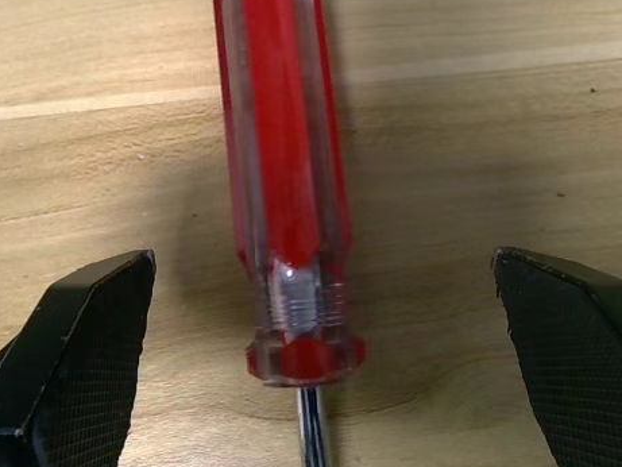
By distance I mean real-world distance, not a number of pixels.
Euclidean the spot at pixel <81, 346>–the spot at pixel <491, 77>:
0.11 meters
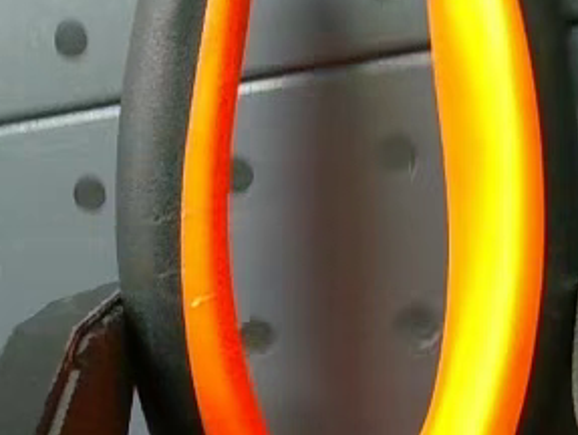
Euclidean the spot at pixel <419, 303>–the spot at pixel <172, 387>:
0.05 meters
